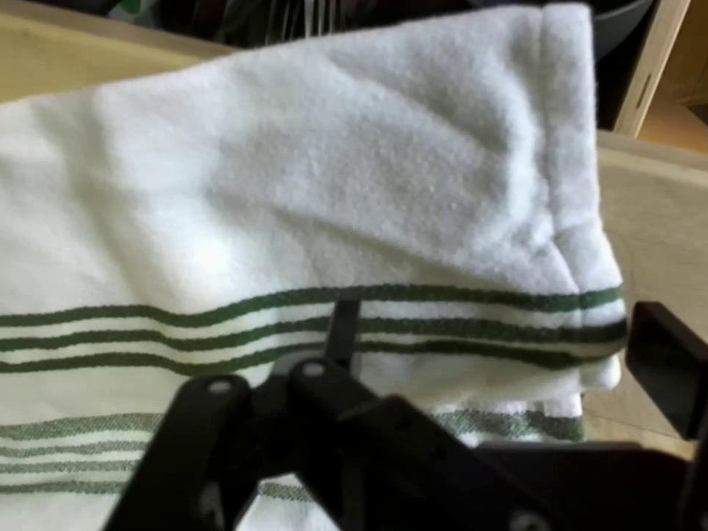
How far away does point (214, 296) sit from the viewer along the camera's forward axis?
7.89 inches

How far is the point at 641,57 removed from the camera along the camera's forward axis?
0.696 ft

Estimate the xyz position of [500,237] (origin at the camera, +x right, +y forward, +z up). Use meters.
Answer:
(0.043, 0.157, 0.008)

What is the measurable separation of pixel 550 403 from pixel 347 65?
5.12 inches

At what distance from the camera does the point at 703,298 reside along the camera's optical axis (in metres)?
0.158

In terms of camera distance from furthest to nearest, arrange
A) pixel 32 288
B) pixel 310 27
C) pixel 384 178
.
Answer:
pixel 310 27 > pixel 32 288 > pixel 384 178

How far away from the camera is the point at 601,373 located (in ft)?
0.543

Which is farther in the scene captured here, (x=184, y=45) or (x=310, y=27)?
(x=310, y=27)

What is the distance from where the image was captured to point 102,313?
22.7 cm

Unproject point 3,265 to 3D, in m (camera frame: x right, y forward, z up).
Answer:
(-0.140, 0.228, 0.000)

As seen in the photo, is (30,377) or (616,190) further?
(30,377)

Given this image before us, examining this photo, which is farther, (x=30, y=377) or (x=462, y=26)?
(x=30, y=377)

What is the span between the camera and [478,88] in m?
0.143

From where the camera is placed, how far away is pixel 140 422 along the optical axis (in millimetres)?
255

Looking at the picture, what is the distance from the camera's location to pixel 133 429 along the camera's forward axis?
25.9 centimetres

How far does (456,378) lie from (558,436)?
0.046 meters

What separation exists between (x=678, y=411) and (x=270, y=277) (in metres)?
0.132

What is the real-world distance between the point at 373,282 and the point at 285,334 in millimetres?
44

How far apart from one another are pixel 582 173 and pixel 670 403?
0.209 feet

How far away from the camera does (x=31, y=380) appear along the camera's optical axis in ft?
0.848

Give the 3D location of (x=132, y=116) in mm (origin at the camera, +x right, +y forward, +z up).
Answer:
(-67, 171, 45)

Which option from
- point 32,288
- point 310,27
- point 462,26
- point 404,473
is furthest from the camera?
point 310,27

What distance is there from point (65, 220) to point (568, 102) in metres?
0.178
